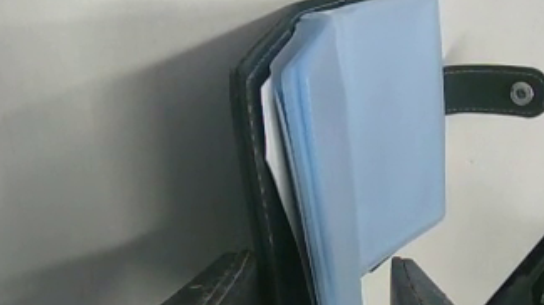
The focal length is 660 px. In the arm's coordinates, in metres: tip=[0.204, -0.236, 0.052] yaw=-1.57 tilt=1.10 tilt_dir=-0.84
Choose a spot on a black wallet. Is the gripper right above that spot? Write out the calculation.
Black wallet: pixel (477, 89)
Where the gripper would land: (284, 253)
Offset right in the picture: about 0.136 m
Offset up in the picture: about 0.028 m
Picture right, in the arm's axes = (cos(yaw), sin(yaw)) = (cos(-1.57), sin(-1.57)) = (0.001, -1.000)
Picture up, in the arm's axes = (-sin(yaw), cos(yaw)) = (1.000, 0.001)
Move = offset right * picture right + offset up * picture up = 0.136 * (0.001, -1.000) + 0.028 * (1.000, 0.001) = (0.028, -0.136) m
Goal = tip + move = (0.204, -0.236) + (0.028, -0.136) = (0.232, -0.372) m
Distance to move = sqrt(0.028^2 + (-0.136)^2) = 0.139 m
Lined up (within 0.02 m)? 0.139 >= 0.02, so no
